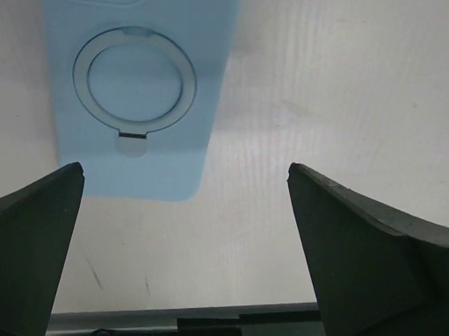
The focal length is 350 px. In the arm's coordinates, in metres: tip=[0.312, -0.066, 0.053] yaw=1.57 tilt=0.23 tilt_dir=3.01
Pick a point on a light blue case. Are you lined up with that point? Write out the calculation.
Light blue case: pixel (137, 61)
Spot straight below the gripper: (184, 119)
Gap right in the picture ≈ -0.021 m
Gap up in the picture ≈ 0.034 m
Picture right, in the arm's axes = (cos(yaw), sin(yaw)) = (cos(1.57), sin(1.57)) = (0.001, 1.000)
Picture up, in the arm's axes = (-sin(yaw), cos(yaw)) = (-1.000, 0.001)
Move = gap right × picture right + gap up × picture up = -0.021 × (0.001, 1.000) + 0.034 × (-1.000, 0.001) = (-0.034, -0.021) m
Goal = tip + move = (0.312, -0.066) + (-0.034, -0.021) = (0.278, -0.087) m
Distance to move = √((-0.034)² + (-0.021)²) = 0.040 m
Lined up (within 0.02 m)? 0.040 ≥ 0.02, so no
